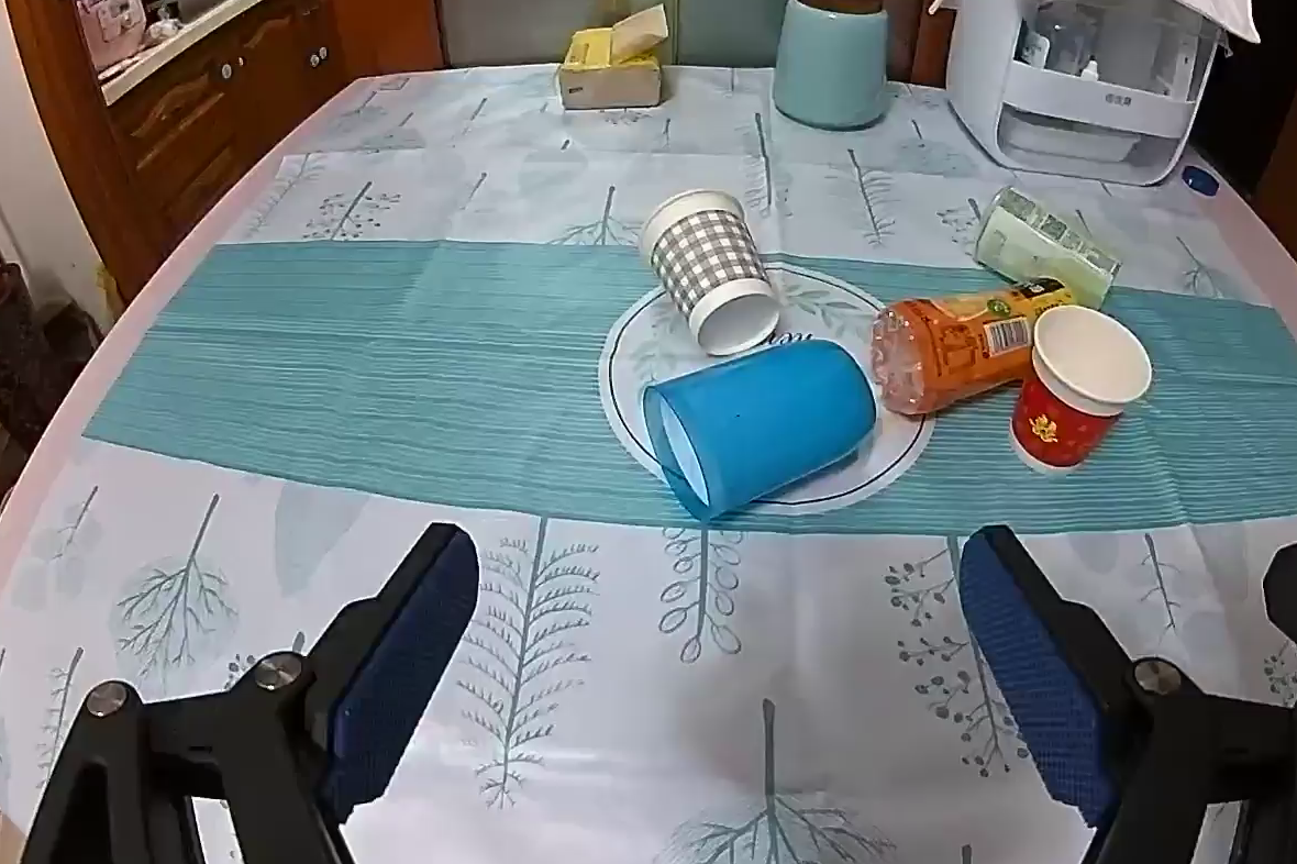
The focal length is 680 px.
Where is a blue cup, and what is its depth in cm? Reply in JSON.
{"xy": [742, 429], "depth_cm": 30.3}
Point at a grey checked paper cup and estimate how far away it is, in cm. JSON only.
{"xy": [699, 245], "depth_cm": 38.9}
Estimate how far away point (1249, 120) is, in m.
1.65
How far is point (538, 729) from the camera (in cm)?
24.6
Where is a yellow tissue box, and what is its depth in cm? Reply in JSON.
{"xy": [613, 66], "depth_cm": 62.2}
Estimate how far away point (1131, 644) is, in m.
0.27
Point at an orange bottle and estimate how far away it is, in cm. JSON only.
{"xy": [937, 349], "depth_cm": 33.8}
